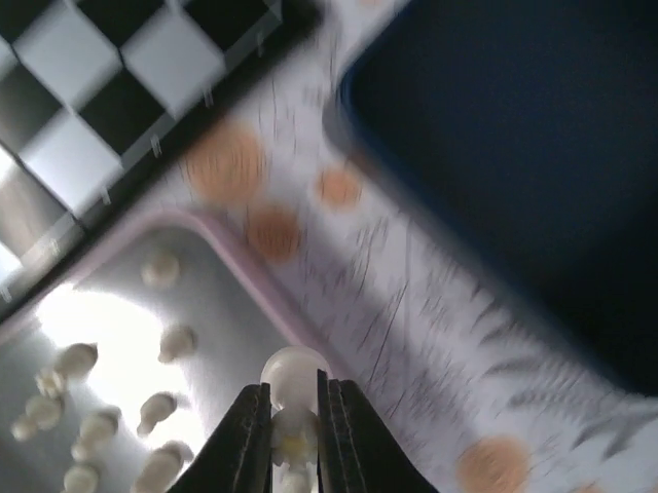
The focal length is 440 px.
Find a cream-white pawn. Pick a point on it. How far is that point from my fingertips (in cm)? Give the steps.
Where the fingertips would meet: pixel (301, 407), depth: about 9.5 cm
Cream-white pawn: pixel (155, 410), depth: about 21.2 cm
Forward = object depth - fingertip depth = 21.2 - 9.5 = 11.7 cm
Right of the fingertips: about -6.8 cm
Down from the fingertips: about 4.3 cm
Straight-line distance = sqrt(forward^2 + right^2 + down^2) = sqrt(11.7^2 + (-6.8)^2 + 4.3^2) = 14.2 cm
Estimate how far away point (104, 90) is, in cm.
19.1
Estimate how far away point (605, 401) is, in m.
0.23
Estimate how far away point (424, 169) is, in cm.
21.5
